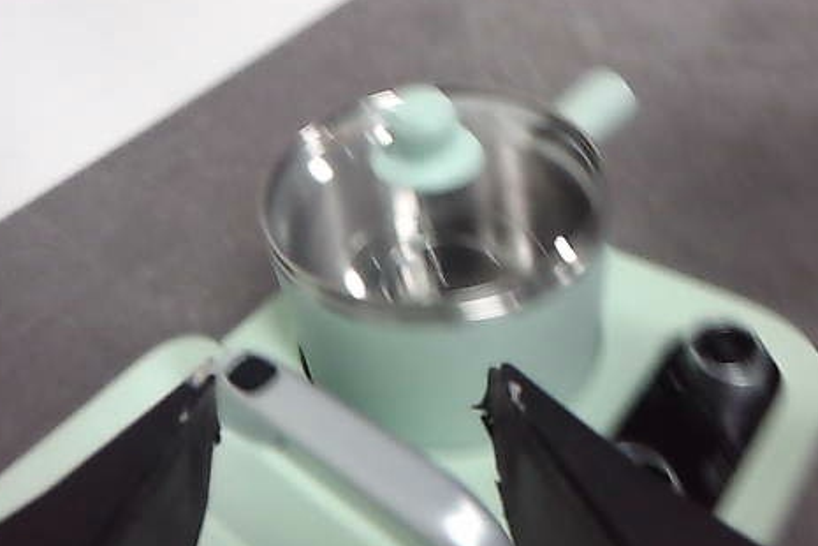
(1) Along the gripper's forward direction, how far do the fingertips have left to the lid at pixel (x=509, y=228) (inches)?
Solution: 11.3
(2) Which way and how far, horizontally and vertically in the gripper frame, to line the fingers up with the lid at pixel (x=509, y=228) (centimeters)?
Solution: right by 8.2, down by 9.1
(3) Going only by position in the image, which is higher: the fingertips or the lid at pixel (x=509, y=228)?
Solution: the lid at pixel (x=509, y=228)
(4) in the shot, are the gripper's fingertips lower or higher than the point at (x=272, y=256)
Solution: lower
